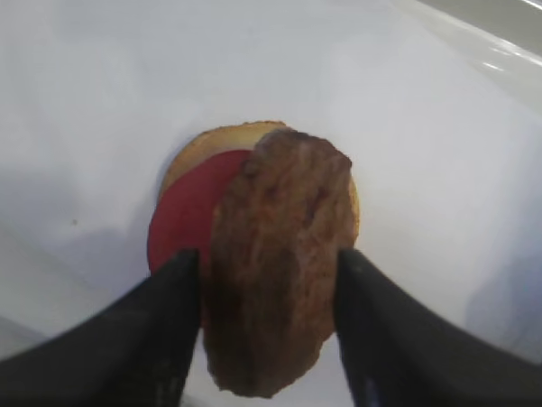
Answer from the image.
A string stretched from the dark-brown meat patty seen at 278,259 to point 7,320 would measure 16.9 centimetres.
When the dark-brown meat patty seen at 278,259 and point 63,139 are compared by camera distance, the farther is point 63,139.
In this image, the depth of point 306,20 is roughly 21.2 centimetres.
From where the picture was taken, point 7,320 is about 21.9 centimetres away.
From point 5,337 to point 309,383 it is 15.1 centimetres.
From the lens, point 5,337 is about 21.9 centimetres away.
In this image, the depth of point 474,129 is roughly 21.8 centimetres.
